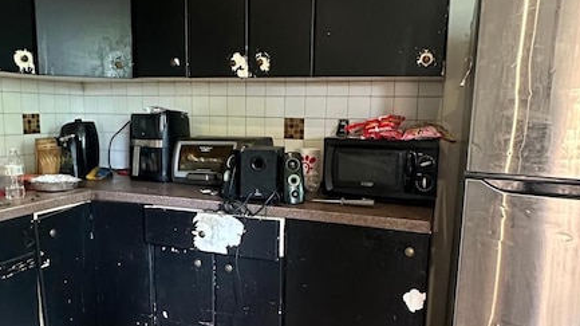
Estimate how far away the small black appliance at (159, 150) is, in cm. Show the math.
Edge pixels: (159, 109), (159, 182)
Physical size ≈ 34.4 cm
Apparent size = 182 − 109 = 73 px
Focal length ≈ 450 px
Distance from the camera = focal length × physical size ÷ apparent size = 450 × 34.4 ÷ 73 = 212.1 cm
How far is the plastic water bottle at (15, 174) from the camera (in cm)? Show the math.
Edge pixels: (13, 148), (16, 201)
Physical size ≈ 20.4 cm
Apparent size = √((16 − 13)² + (201 − 148)²) = 53 px
Distance from the camera = focal length × physical size ÷ apparent size = 450 × 20.4 ÷ 53 = 173.2 cm
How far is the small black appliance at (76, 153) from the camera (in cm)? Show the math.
Edge pixels: (78, 119), (78, 179)
Physical size ≈ 29.4 cm
Apparent size = 179 − 119 = 60 px
Distance from the camera = focal length × physical size ÷ apparent size = 450 × 29.4 ÷ 60 = 220.5 cm
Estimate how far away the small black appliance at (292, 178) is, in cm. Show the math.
Edge pixels: (293, 151), (293, 205)
Physical size ≈ 21.0 cm
Apparent size = 205 − 151 = 54 px
Distance from the camera = focal length × physical size ÷ apparent size = 450 × 21.0 ÷ 54 = 175.0 cm
